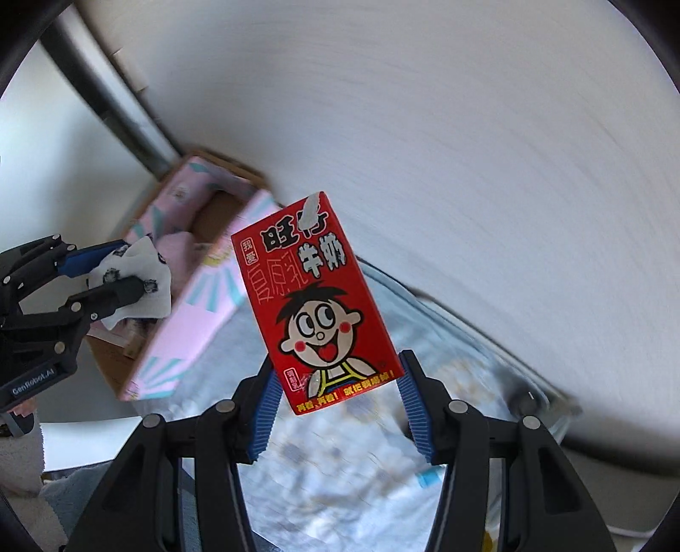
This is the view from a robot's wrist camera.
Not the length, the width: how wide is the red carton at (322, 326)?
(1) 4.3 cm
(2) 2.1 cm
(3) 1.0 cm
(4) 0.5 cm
1

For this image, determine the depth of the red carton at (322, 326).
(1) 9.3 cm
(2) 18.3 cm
1

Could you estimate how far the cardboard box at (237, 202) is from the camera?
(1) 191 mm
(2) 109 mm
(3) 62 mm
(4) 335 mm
4

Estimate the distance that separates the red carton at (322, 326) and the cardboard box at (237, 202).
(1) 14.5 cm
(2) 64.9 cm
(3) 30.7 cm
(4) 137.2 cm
3

